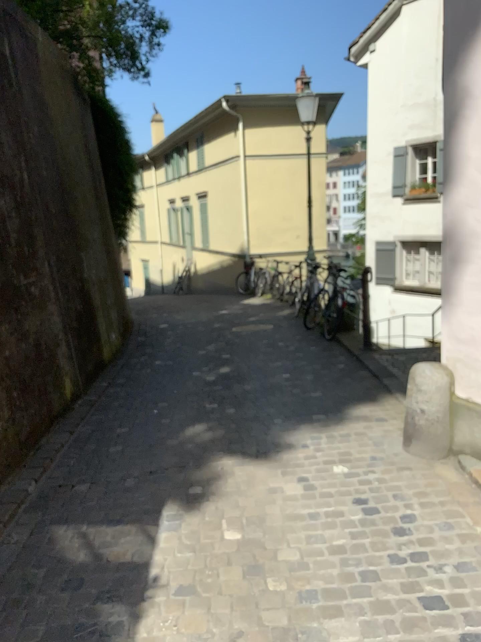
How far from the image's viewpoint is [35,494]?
3.20 m

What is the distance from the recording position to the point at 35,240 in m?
4.64

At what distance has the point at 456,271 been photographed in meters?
3.08

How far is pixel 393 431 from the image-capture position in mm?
3746

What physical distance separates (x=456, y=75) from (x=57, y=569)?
10.6ft

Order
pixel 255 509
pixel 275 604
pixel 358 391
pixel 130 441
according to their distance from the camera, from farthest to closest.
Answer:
pixel 358 391
pixel 130 441
pixel 255 509
pixel 275 604

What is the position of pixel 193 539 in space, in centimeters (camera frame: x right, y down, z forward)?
(-23, 105, 259)

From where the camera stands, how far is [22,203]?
440cm

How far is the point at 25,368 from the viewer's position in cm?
384

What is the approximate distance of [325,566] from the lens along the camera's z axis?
230 cm

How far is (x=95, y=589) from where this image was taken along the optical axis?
2.27m

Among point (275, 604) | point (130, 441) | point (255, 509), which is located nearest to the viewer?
point (275, 604)

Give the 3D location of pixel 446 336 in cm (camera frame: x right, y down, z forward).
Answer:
(122, 10, 322)

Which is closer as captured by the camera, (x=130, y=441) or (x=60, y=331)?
(x=130, y=441)

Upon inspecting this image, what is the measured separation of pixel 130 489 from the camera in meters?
3.18

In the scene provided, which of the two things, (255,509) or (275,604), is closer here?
(275,604)

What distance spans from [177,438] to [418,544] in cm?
198

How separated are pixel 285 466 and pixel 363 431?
760 millimetres

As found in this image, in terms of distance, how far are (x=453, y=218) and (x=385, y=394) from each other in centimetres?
198

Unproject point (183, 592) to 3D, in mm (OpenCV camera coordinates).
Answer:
(-240, 1115, 2213)

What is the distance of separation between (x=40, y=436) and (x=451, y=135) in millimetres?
3445

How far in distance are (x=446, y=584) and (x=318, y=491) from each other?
0.90 meters
